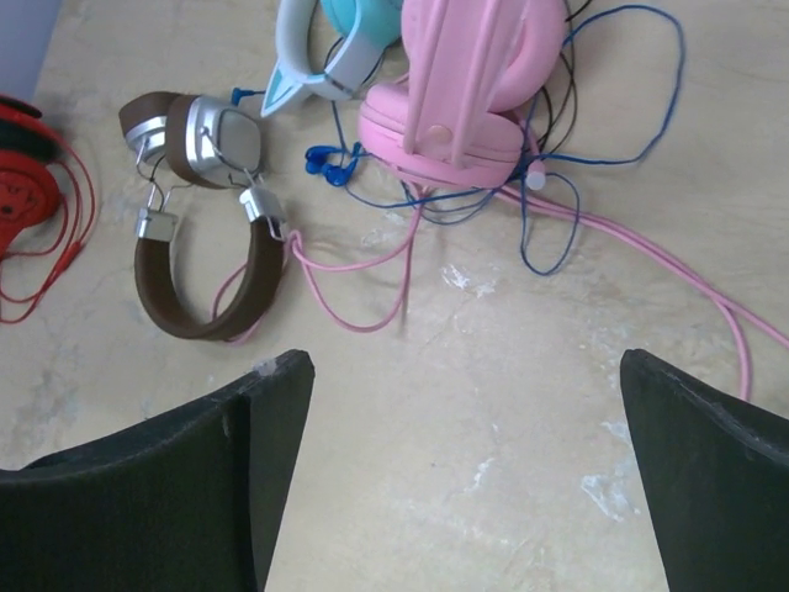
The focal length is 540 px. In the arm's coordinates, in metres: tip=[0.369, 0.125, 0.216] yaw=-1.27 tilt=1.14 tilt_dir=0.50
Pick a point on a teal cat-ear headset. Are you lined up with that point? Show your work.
Teal cat-ear headset: at (347, 74)
Spot straight below the gripper: (603, 390)
Offset right in the image ≈ -0.169 m
Offset up in the image ≈ 0.237 m
Image right, in the arm's axes = (cos(yaw), sin(yaw)) = (cos(-1.27), sin(-1.27)) = (0.296, -0.955)
Image up, in the arm's axes = (-sin(yaw), cos(yaw)) = (0.955, 0.296)
Move = offset right · image right + offset up · image up = -0.169 · (0.296, -0.955) + 0.237 · (0.955, 0.296) = (0.176, 0.232) m
Target = tip + move = (0.369, 0.125) + (0.176, 0.232) = (0.545, 0.357) m
Length of the move = √(0.176² + 0.232²) = 0.291 m
Lined up (within 0.02 m)? 0.291 ≥ 0.02, so no
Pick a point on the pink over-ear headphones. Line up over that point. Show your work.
Pink over-ear headphones: at (437, 135)
Spot straight below the gripper: (603, 390)
Offset right in the image ≈ -0.047 m
Offset up in the image ≈ 0.115 m
Image right, in the arm's axes = (cos(yaw), sin(yaw)) = (cos(-1.27), sin(-1.27)) = (0.296, -0.955)
Image up, in the arm's axes = (-sin(yaw), cos(yaw)) = (0.955, 0.296)
Move = offset right · image right + offset up · image up = -0.047 · (0.296, -0.955) + 0.115 · (0.955, 0.296) = (0.096, 0.079) m
Target = tip + move = (0.369, 0.125) + (0.096, 0.079) = (0.465, 0.204) m
Length of the move = √(0.096² + 0.079²) = 0.124 m
Lined up before the move (within 0.02 m)? 0.124 ≥ 0.02, so no
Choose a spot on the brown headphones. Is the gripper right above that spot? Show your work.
Brown headphones: at (190, 132)
Spot straight below the gripper: (603, 390)
Offset right in the image ≈ -0.291 m
Offset up in the image ≈ 0.200 m
Image right, in the arm's axes = (cos(yaw), sin(yaw)) = (cos(-1.27), sin(-1.27)) = (0.296, -0.955)
Image up, in the arm's axes = (-sin(yaw), cos(yaw)) = (0.955, 0.296)
Move = offset right · image right + offset up · image up = -0.291 · (0.296, -0.955) + 0.200 · (0.955, 0.296) = (0.105, 0.337) m
Target = tip + move = (0.369, 0.125) + (0.105, 0.337) = (0.474, 0.462) m
Length of the move = √(0.105² + 0.337²) = 0.353 m
Lined up (within 0.02 m)? 0.353 ≥ 0.02, so no
